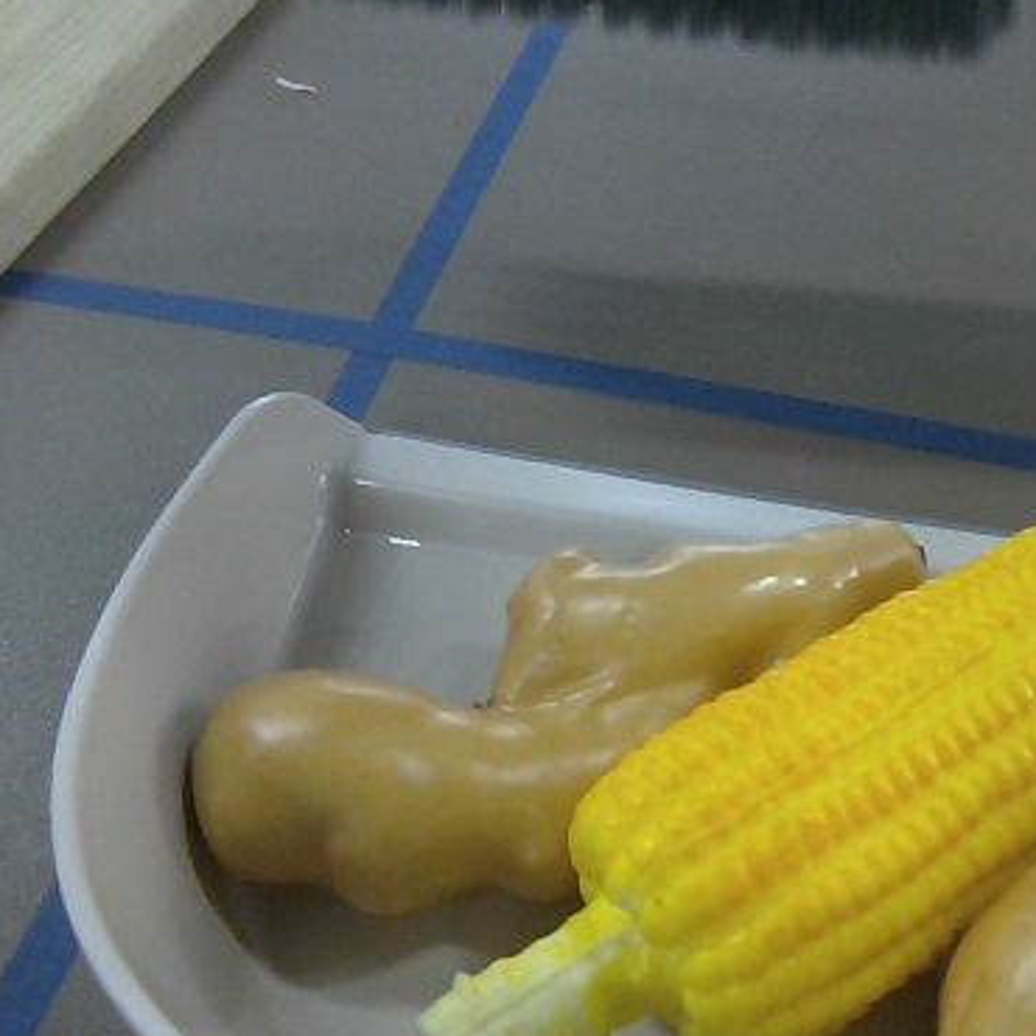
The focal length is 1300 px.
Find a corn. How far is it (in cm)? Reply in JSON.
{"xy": [992, 754], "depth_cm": 18.5}
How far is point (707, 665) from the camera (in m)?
0.211
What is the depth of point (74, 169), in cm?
32.6
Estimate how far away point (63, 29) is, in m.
0.345
